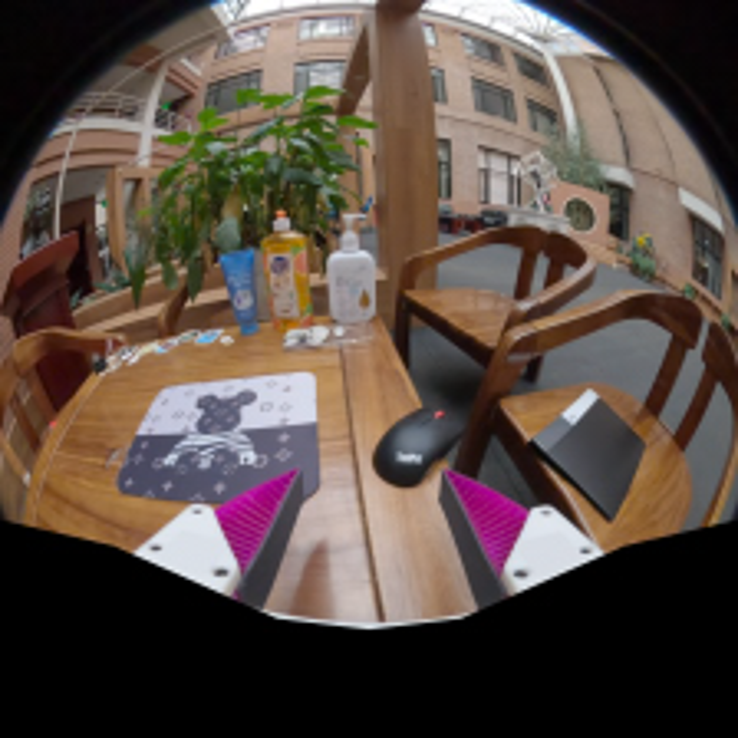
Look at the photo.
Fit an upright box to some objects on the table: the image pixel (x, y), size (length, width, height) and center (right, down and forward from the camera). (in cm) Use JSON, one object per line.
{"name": "black computer mouse", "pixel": [410, 449], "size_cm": [9.3, 4.8, 2.9], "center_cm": [4.7, 7.2, 25.9]}

